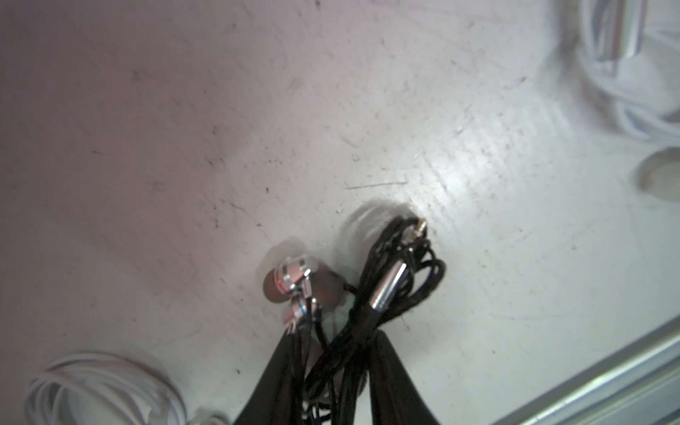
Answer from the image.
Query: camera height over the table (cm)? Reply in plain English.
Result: It's 8.0 cm up.
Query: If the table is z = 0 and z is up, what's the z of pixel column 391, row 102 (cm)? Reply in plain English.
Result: It's 0.0 cm up.
